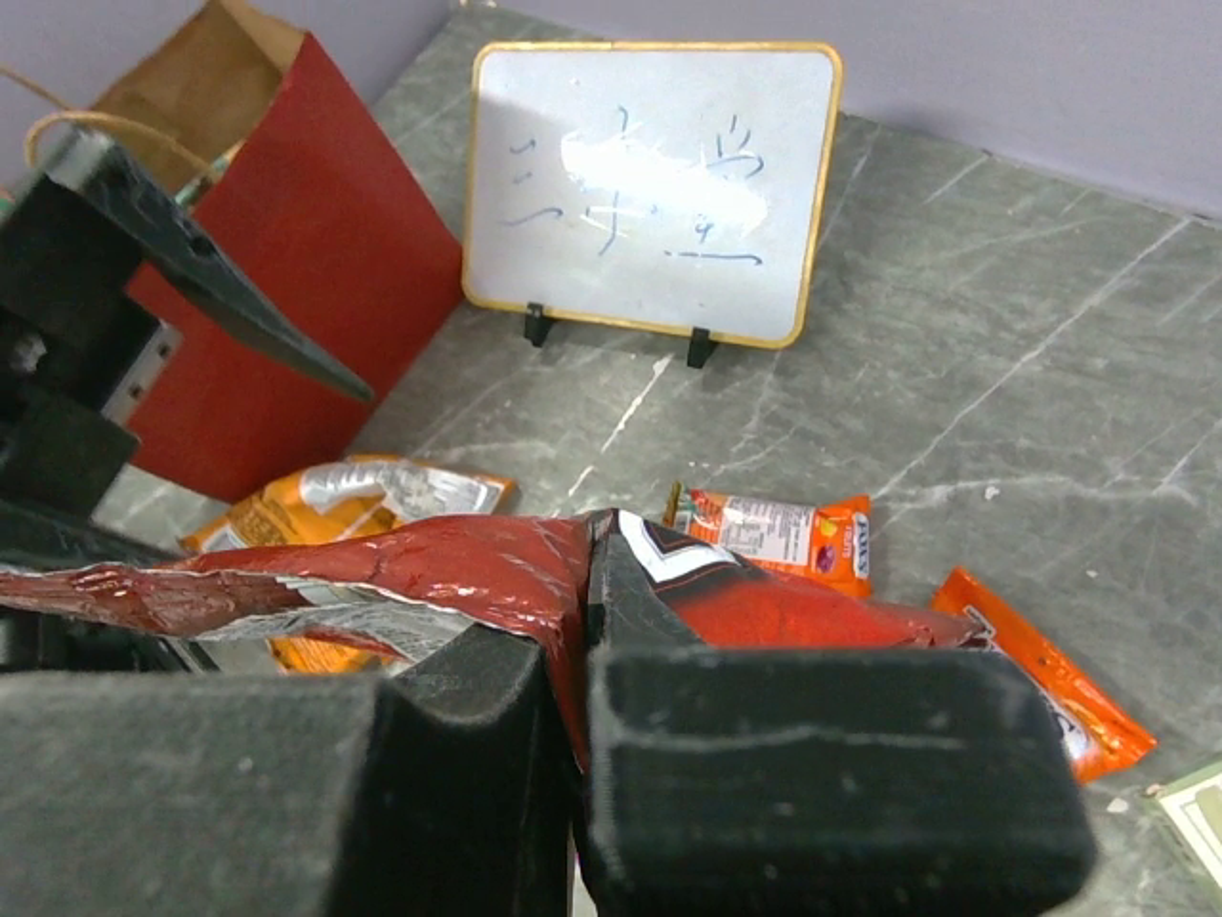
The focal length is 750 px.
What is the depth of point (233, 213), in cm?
45.8
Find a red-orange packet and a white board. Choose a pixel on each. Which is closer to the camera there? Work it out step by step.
Red-orange packet: pixel (1110, 726), depth ≈ 41.3 cm
White board: pixel (646, 180), depth ≈ 58.0 cm
Compare the depths: 41.3 < 58.0
Closer to the camera: red-orange packet
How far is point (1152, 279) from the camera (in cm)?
52.7
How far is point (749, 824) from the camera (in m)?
0.030
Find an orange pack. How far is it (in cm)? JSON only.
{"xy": [812, 543], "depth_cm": 48.6}
